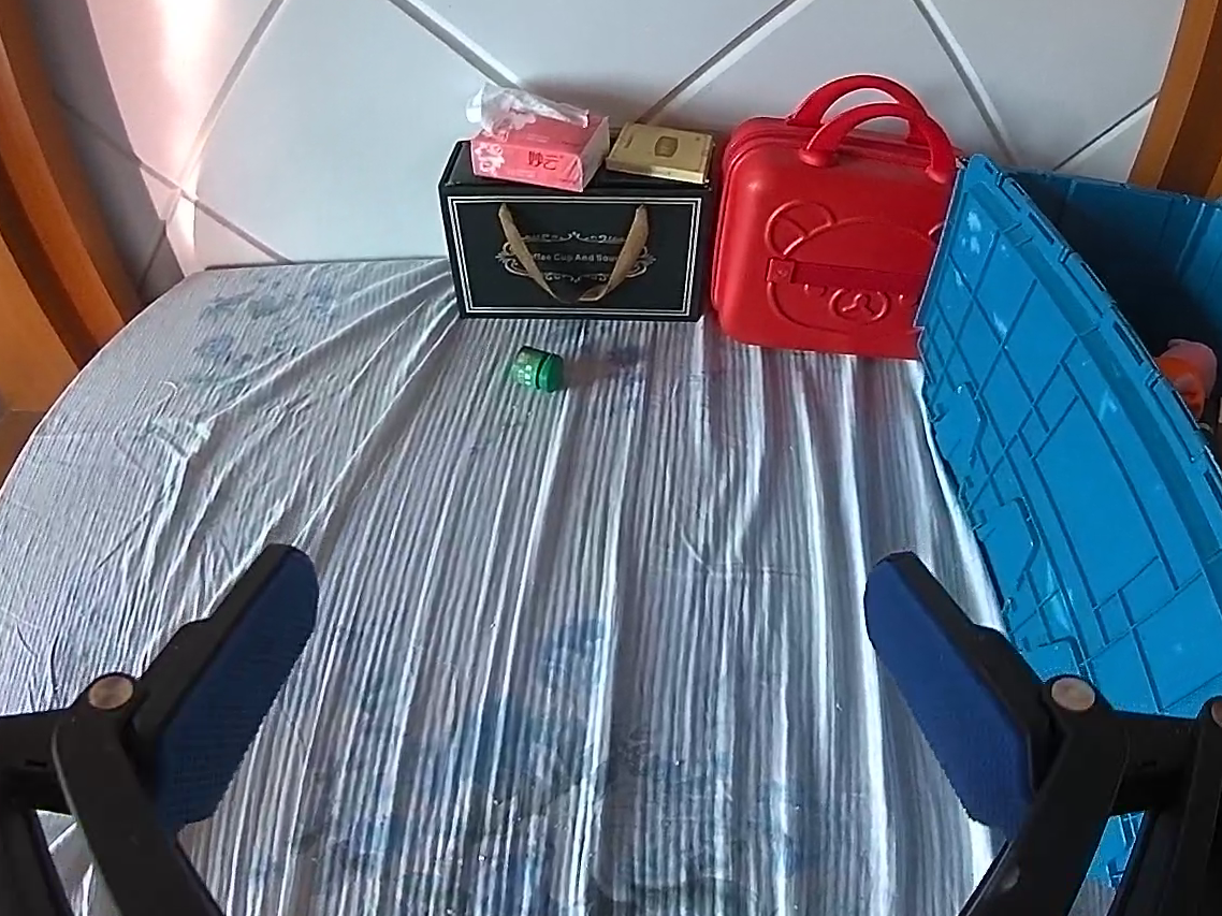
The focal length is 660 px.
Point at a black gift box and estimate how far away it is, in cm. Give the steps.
Pixel: (575, 252)
Edges: (444, 231), (707, 245)
Size in pixels = √((707 - 444)² + (245 - 231)²) = 263 px
Real size ≈ 28.4 cm
Distance from the camera = focal length · real size / size in pixels = 660 · 28.4 / 263 = 71.3 cm
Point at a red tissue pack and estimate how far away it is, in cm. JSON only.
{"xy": [538, 155], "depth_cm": 61.3}
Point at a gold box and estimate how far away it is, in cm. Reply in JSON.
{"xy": [657, 155], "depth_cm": 66.9}
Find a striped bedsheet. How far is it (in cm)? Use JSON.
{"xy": [585, 548], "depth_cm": 57.1}
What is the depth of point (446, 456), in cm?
64.2
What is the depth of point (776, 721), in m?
0.450
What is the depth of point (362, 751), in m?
0.436
